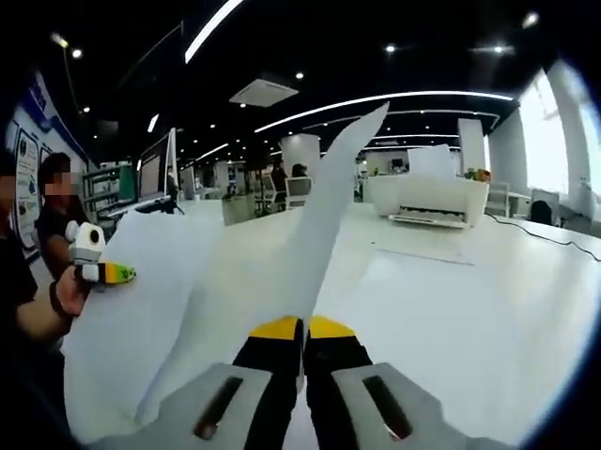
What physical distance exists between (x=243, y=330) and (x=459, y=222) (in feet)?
1.907

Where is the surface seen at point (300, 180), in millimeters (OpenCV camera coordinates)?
(-4, -723, 2969)

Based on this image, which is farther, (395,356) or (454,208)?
(454,208)

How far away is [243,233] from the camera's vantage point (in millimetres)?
588

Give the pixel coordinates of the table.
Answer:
[479,246]

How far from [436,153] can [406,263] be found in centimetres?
69.6

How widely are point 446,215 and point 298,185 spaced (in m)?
2.606

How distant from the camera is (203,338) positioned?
0.173m

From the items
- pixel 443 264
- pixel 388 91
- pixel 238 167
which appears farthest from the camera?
pixel 238 167

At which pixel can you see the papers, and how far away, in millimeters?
(235,281), 303 millimeters

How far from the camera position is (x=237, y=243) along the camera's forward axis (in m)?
0.499

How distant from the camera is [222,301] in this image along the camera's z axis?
0.248 m

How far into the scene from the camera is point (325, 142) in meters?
5.466

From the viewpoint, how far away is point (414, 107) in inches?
141.25

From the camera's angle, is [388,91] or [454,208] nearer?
[454,208]

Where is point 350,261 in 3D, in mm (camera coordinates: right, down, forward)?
(90, 61, 350)

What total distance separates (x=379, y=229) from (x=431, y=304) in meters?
0.349

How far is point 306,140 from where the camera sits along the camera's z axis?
17.406 ft

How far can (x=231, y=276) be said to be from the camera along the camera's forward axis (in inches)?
12.69
